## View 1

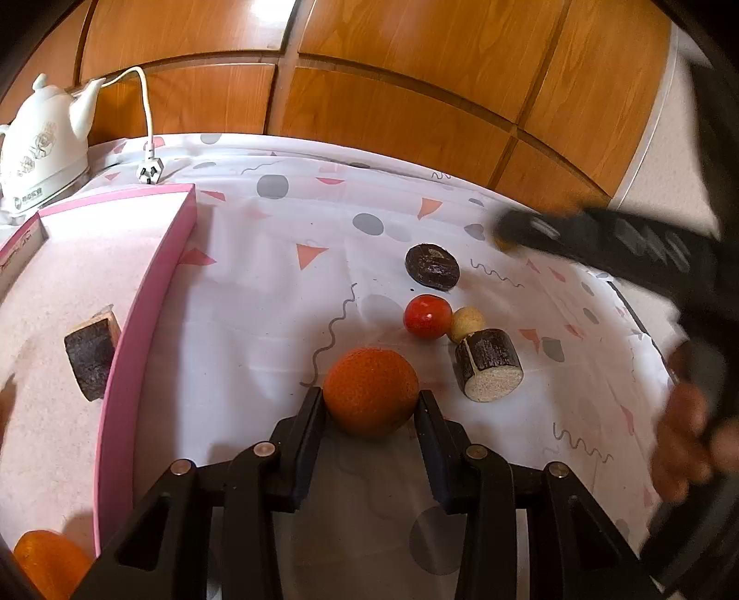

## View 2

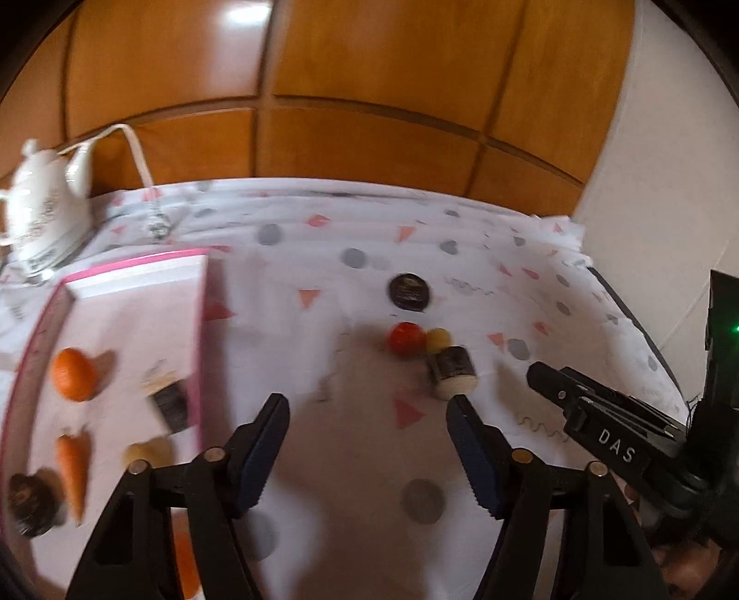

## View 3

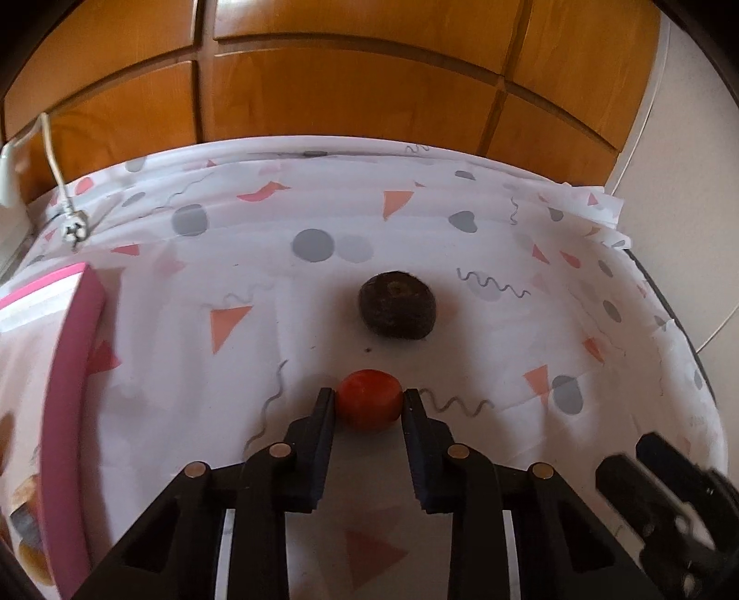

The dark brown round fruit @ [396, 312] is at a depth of 14.5 cm.
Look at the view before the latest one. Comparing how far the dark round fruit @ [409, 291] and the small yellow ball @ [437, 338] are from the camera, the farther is the dark round fruit.
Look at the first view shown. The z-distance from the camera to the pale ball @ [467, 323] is 16.6 cm.
